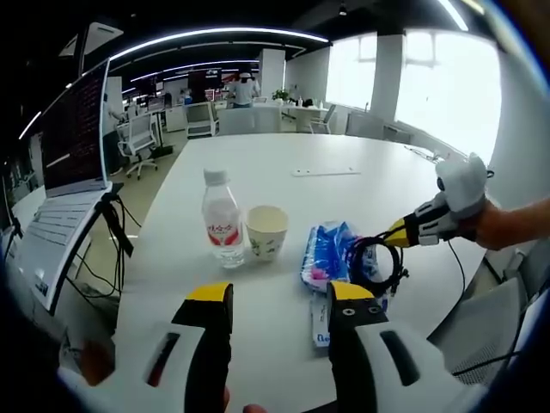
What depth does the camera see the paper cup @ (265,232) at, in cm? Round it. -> 26
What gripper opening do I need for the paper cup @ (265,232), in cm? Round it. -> 6
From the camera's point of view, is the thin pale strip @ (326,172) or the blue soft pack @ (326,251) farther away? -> thin pale strip
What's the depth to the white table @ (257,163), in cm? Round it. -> 67
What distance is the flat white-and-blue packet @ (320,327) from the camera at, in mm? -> 206
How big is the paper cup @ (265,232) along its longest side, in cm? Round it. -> 10
